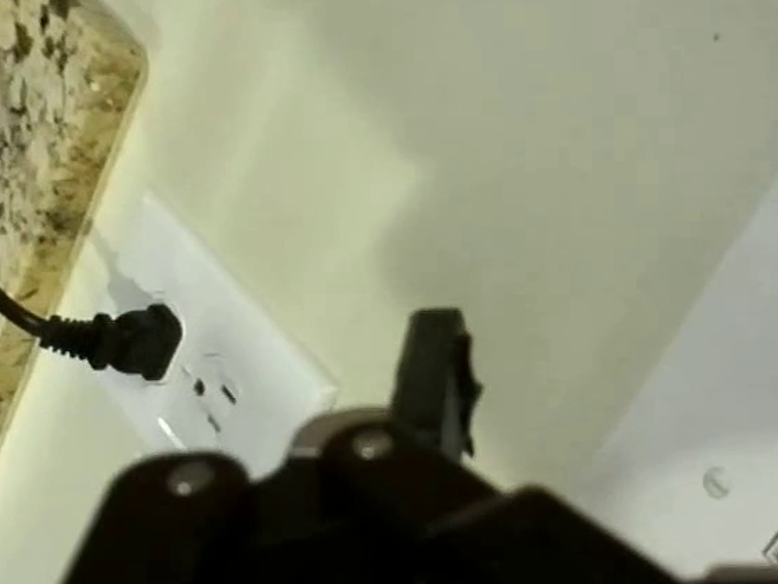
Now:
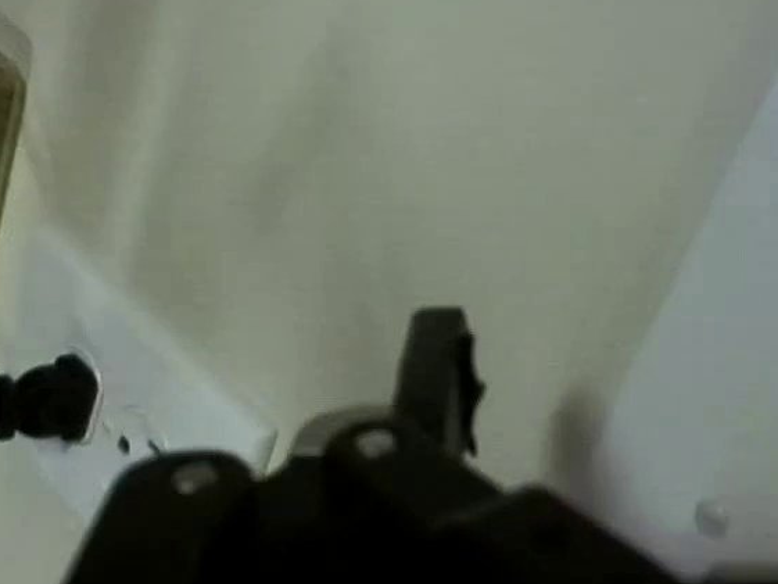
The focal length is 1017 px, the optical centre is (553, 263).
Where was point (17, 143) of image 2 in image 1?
[134, 116]
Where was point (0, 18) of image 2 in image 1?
[135, 6]
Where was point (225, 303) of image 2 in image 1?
[309, 272]
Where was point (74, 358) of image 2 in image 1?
[163, 308]
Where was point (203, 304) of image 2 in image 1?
[289, 271]
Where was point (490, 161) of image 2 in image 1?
[561, 172]
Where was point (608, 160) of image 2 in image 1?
[662, 181]
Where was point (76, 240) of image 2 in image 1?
[179, 206]
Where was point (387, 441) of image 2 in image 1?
on the gripper
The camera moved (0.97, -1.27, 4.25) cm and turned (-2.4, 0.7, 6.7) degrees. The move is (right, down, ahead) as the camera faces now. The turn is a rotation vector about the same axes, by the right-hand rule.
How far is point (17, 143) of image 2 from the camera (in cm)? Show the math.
Match in image 1: (134, 116)
Lens distortion: small
Without the rotation = (134, 116) rotated by (2.4, -0.7, -6.7) degrees = (100, 123)
Shift in x = 100 - 17 = 83 px
Pixels from centre = 100 - 553 = -453 px
Depth = (focal length * move right - pixels from centre * move ahead) / shift = (1017 * 0.97 - (-453) * 4.25) / 83 = (986.49 - (-1925.25)) / 83 = 2911.74 / 83 = 35.1 cm
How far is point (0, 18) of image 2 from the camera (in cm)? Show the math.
Match in image 1: (135, 6)
Lens distortion: small
Without the rotation = (135, 6) rotated by (2.4, -0.7, -6.7) degrees = (86, 11)
Shift in x = 86 - 0 = 86 px
Pixels from centre = 86 - 553 = -467 px
Depth = (focal length * move right - pixels from centre * move ahead) / shift = (1017 * 0.97 - (-467) * 4.25) / 86 = (986.49 - (-1984.75)) / 86 = 2971.24 / 86 = 34.5 cm
